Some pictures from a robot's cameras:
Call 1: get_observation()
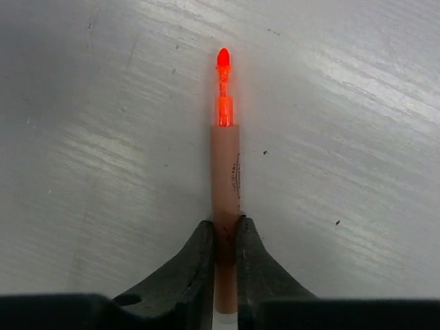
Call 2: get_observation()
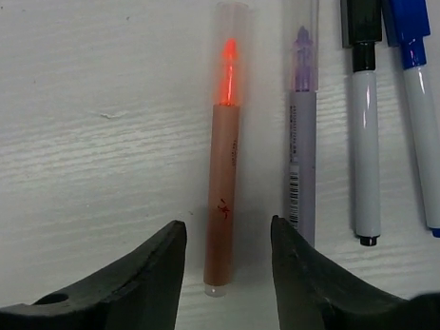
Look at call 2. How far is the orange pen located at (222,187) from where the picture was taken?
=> 15 centimetres
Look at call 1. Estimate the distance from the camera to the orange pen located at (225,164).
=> 14 centimetres
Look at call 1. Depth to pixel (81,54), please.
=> 14 centimetres
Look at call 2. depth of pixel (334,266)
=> 9 centimetres
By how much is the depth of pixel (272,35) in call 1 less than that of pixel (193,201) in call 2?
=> 3 centimetres
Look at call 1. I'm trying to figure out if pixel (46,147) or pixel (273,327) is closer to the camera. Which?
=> Pixel (273,327)
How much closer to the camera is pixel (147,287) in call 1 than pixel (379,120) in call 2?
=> 7 centimetres
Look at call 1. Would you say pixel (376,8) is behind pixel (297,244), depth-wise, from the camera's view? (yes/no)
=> No
